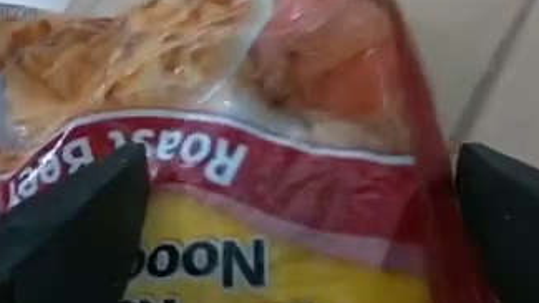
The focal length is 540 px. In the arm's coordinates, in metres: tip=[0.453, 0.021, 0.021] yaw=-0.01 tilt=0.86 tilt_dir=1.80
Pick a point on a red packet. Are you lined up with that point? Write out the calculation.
Red packet: pixel (216, 182)
Spot straight below the gripper: (304, 166)
Gap right in the image ≈ -0.013 m
Gap up in the image ≈ -0.006 m
Image right, in the arm's axes = (cos(yaw), sin(yaw)) = (cos(-0.01), sin(-0.01)) = (1.000, -0.010)
Image up, in the arm's axes = (-sin(yaw), cos(yaw)) = (0.010, 1.000)
Move = gap right × image right + gap up × image up = -0.013 × (1.000, -0.010) + (-0.006) × (0.010, 1.000) = (-0.013, -0.006) m
Goal = tip + move = (0.453, 0.021) + (-0.013, -0.006) = (0.440, 0.015) m
Distance to move = √((-0.013)² + (-0.006)²) = 0.014 m
Lined up (within 0.02 m)? 0.014 < 0.02, so yes
